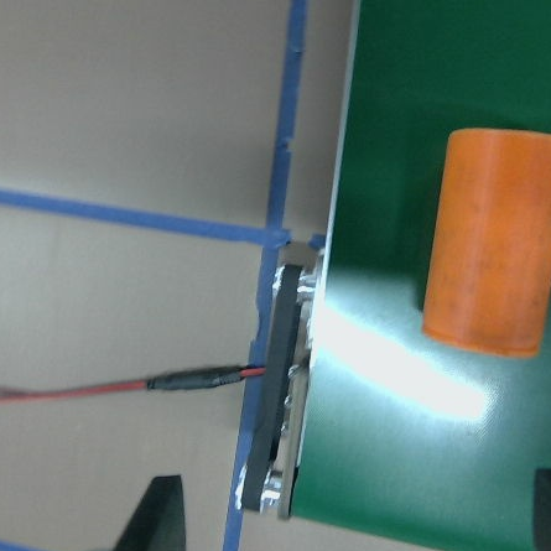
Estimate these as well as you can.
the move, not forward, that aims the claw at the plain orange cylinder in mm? Right by 59 millimeters / up by 65 millimeters.
